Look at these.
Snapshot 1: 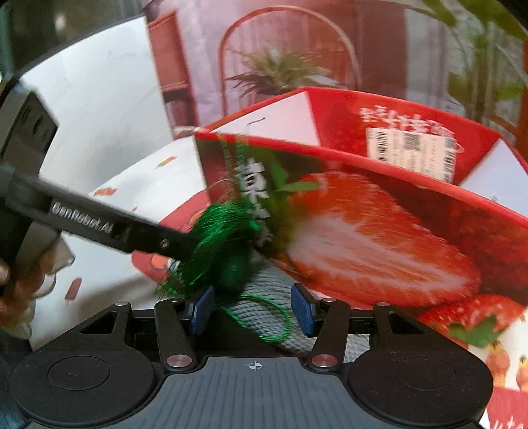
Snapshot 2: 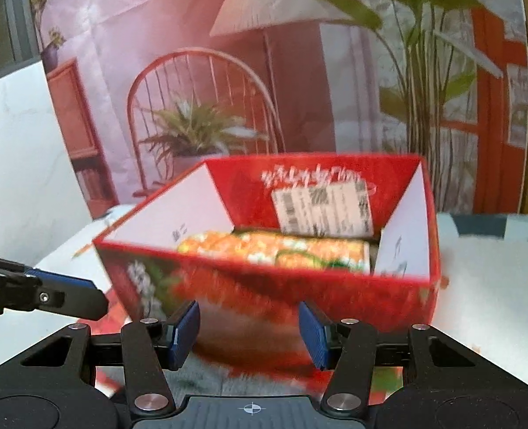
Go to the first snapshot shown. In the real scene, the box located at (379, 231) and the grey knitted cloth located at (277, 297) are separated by 3.6 inches, point to point.
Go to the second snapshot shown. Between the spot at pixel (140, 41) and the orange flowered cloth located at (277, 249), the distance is 24.7 inches.
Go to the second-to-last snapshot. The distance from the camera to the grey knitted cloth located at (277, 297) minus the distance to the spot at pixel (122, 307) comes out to 4.2 inches.
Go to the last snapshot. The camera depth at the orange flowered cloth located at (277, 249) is 14.6 inches.
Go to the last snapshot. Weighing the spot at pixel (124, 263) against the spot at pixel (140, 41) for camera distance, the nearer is the spot at pixel (124, 263).
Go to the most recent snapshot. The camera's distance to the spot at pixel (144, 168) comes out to 34.0 inches.
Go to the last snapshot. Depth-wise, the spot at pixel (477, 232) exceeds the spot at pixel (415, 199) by 4.3 inches.
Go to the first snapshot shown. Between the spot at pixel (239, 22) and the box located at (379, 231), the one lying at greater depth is the spot at pixel (239, 22).
